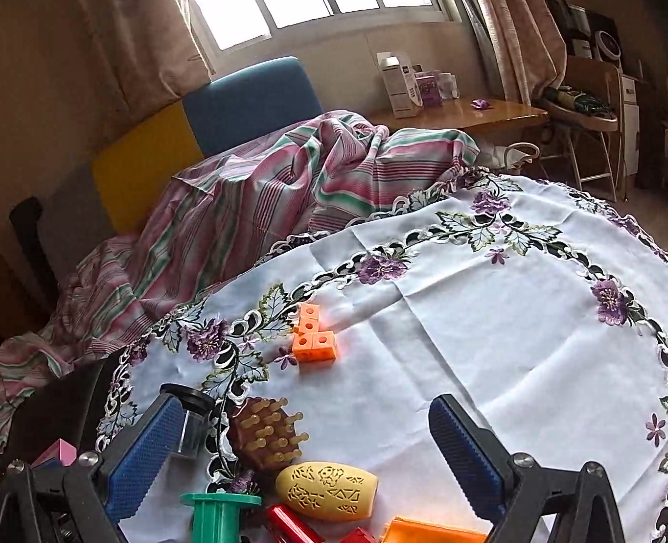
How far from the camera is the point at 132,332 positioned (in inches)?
20.55

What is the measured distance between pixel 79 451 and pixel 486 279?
0.567 meters

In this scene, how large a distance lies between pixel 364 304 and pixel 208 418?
0.664ft

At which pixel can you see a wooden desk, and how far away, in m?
(459, 111), 0.857 m

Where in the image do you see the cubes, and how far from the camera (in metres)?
[312,334], 0.289 metres

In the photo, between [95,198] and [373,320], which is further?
[95,198]

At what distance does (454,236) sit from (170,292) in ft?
1.828

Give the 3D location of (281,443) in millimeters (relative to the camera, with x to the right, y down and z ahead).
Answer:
(-37, 124, 190)

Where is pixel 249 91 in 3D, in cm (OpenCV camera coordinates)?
(-23.2, -54.3, 75.4)

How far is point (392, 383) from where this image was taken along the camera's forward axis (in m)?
0.241

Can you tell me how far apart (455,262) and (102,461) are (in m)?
0.355

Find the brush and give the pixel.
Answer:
[265,434]

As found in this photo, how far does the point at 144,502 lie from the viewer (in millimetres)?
182

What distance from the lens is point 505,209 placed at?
1.260 ft

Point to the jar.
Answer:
(188,419)

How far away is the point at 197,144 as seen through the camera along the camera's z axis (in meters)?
0.762

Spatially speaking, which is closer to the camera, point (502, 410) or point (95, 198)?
point (502, 410)

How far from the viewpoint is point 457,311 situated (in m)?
0.278

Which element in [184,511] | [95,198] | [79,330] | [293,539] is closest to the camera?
[293,539]

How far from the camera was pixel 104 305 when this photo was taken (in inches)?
21.20

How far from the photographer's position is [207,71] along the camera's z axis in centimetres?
72.3
